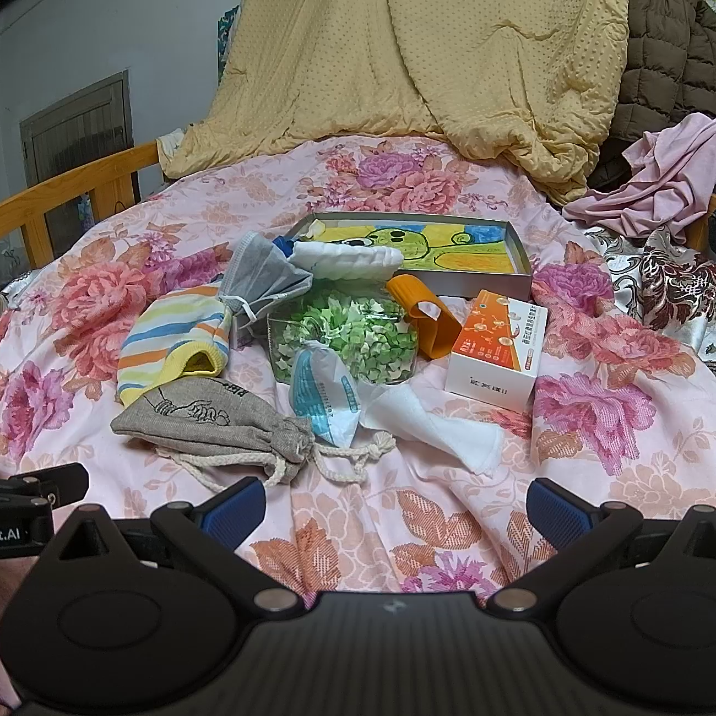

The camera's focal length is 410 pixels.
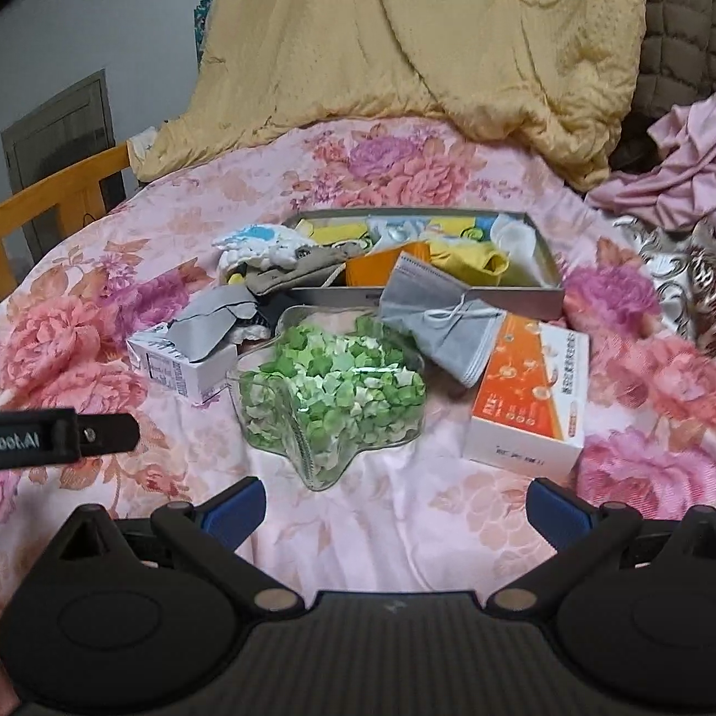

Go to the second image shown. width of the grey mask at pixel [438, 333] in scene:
0.091 m
